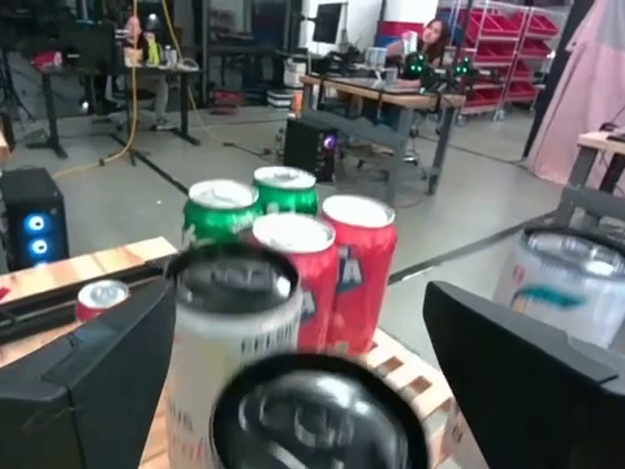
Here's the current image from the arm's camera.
Checking: how far is the spot at (479, 387) from my camera right now? In meters, please. Tell me briefly. 0.09m, roughly.
Checking: how far is the spot at (593, 186) from my camera right now? In meters, please. Tell me briefly. 2.65m, roughly.
Checking: how far is the spot at (156, 276) from my camera right now? In meters, please. Tell me briefly. 0.72m, roughly.
Checking: how far is the spot at (612, 141) from my camera right now? In meters, please. Tell me briefly. 2.29m, roughly.
Checking: how far is the spot at (343, 167) from my camera right now? In meters, please. Tell me briefly. 3.90m, roughly.
Checking: how far is the spot at (419, 87) from my camera right now? In meters, please. Tell me briefly. 3.29m, roughly.
